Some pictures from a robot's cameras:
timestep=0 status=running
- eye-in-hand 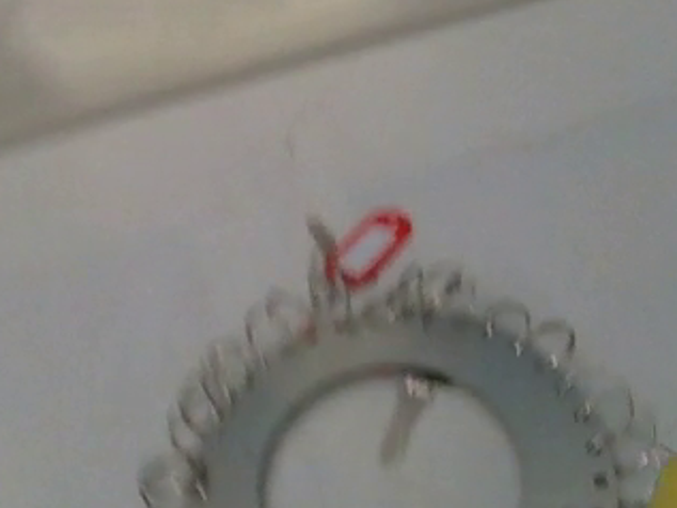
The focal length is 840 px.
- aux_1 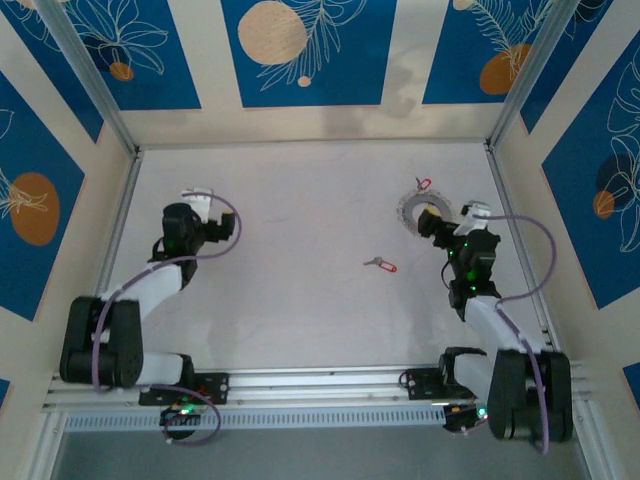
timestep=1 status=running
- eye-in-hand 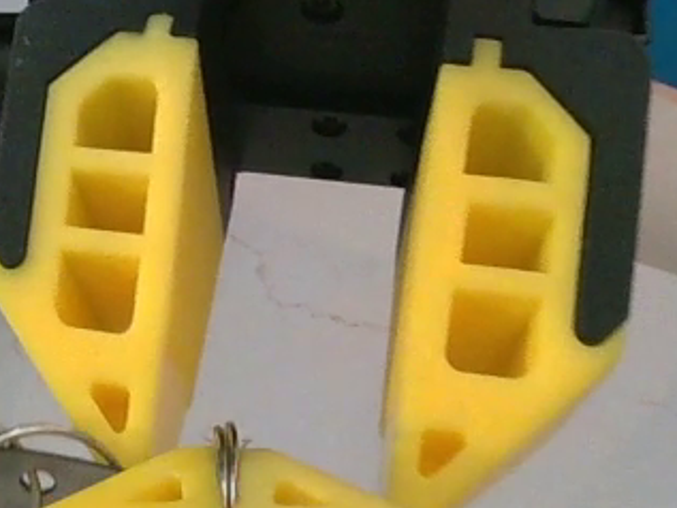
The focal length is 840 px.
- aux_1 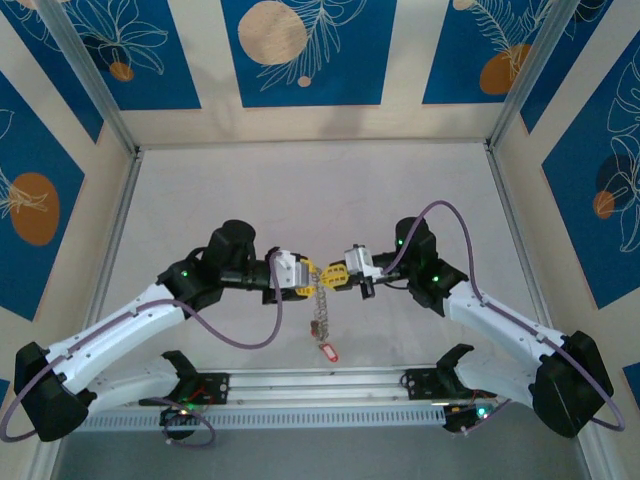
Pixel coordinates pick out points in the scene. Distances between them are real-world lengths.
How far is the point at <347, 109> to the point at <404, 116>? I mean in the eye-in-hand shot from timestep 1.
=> 1.0 centimeters or so.
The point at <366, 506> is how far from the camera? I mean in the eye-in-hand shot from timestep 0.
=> Around 28.8 centimeters.
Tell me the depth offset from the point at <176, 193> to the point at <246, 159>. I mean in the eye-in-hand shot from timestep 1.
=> 6.0 centimeters behind.
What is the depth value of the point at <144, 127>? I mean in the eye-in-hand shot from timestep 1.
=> That's 11.7 centimeters.
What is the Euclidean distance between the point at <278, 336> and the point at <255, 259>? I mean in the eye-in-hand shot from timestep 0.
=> Just about 5.0 centimeters.
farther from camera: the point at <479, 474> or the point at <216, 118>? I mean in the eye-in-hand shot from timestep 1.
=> I'd go with the point at <216, 118>.
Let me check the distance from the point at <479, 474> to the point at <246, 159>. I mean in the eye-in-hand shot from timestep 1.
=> My estimate is 8.5 centimeters.
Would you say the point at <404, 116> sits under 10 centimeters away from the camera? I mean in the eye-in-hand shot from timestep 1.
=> no
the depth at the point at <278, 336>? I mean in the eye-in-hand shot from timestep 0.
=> It's roughly 35.0 centimeters from the lens.
